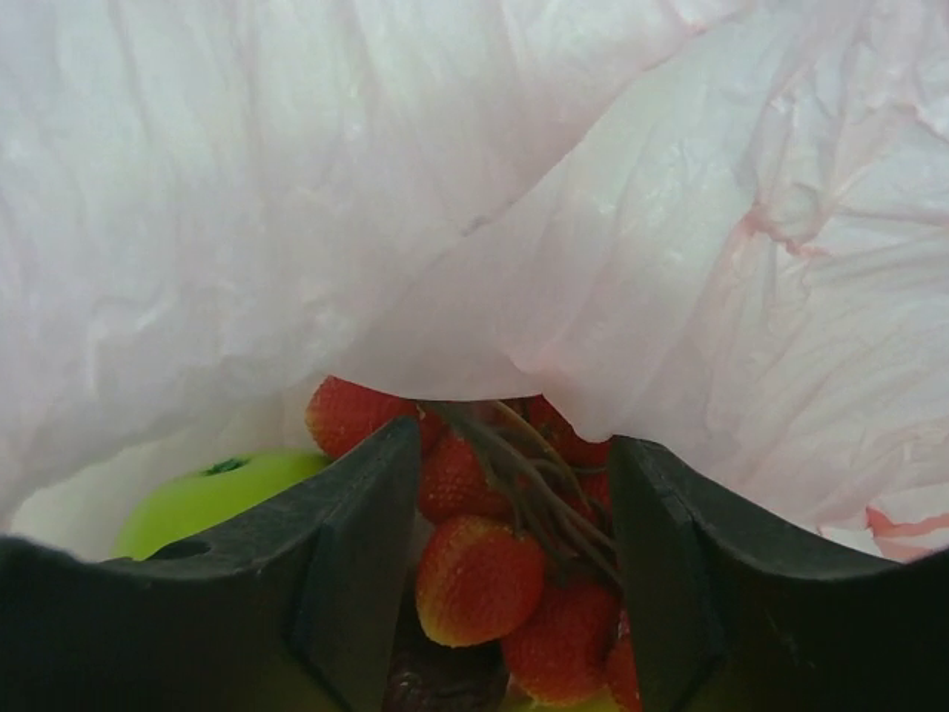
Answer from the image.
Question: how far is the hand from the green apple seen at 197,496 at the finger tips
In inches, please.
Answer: 3.8

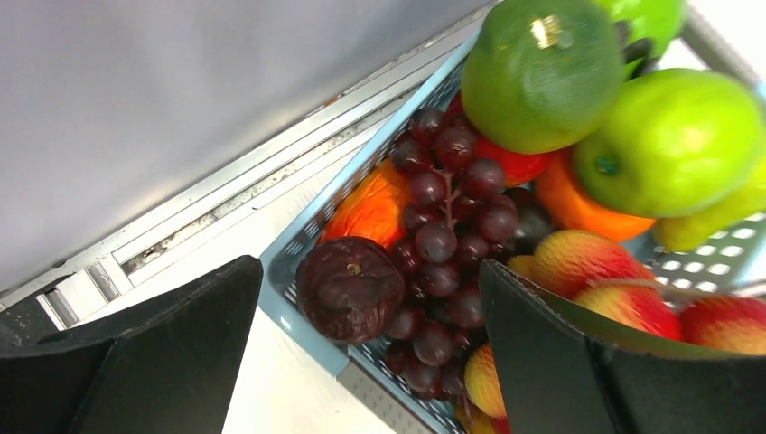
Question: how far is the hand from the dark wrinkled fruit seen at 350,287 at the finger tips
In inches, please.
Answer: 1.1

